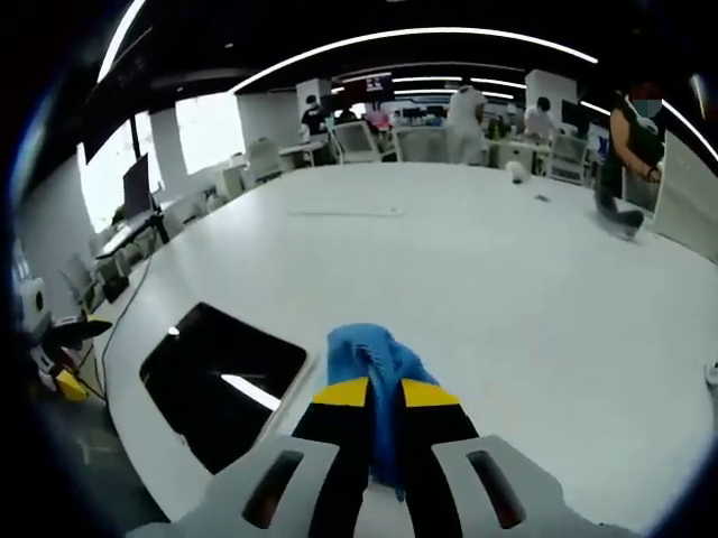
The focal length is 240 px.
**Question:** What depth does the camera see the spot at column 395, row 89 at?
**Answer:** 210.3 centimetres.

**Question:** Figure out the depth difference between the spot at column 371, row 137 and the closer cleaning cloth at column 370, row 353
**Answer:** 164.5 centimetres.

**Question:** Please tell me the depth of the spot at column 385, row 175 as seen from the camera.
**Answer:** 80.5 centimetres.

